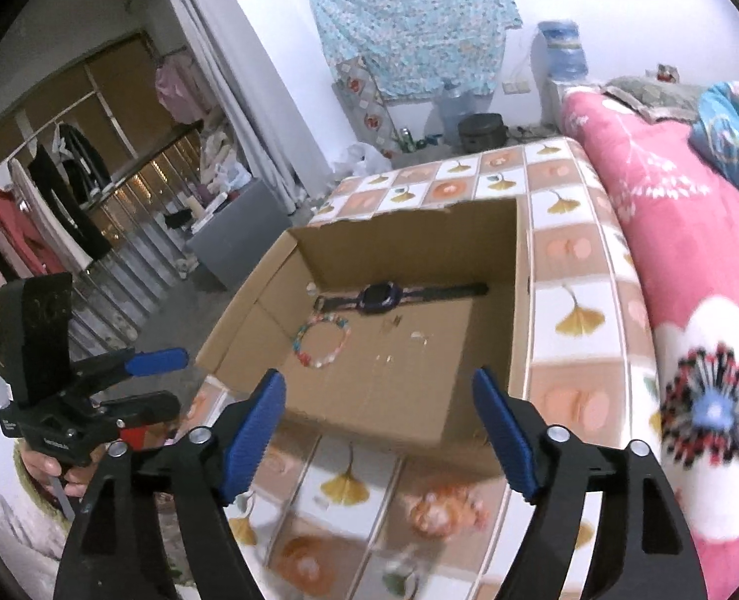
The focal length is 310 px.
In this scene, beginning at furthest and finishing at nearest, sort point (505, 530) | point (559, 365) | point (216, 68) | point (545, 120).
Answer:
point (545, 120), point (216, 68), point (559, 365), point (505, 530)

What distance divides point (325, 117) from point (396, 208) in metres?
1.628

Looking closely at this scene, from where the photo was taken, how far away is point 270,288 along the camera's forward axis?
377mm

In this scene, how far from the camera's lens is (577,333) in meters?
0.243

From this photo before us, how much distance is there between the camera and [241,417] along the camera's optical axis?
82mm

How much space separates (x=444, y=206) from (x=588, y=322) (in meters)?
0.186

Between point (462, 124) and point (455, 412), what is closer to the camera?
point (455, 412)

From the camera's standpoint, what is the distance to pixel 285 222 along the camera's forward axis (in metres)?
1.758

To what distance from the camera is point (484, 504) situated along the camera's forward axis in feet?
0.623

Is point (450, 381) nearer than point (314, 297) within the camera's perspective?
Yes

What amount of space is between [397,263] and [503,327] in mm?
148

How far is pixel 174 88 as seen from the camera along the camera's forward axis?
5.397 feet

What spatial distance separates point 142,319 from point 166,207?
38.94 inches

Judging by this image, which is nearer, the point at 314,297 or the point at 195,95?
the point at 314,297

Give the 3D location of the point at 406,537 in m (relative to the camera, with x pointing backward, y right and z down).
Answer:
(-0.196, 0.029, 0.197)

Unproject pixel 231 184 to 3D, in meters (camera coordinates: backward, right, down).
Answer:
(-1.569, -0.812, -0.672)

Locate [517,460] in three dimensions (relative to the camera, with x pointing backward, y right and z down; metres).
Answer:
(-0.067, 0.039, 0.043)

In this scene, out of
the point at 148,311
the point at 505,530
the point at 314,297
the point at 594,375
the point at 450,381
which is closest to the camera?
the point at 505,530

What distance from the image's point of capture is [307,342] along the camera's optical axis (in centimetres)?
39.9

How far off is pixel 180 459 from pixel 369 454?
23.4cm

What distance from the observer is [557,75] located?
1.169 m

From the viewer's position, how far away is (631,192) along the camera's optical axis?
29.7 centimetres

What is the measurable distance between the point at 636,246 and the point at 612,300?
12.0 centimetres
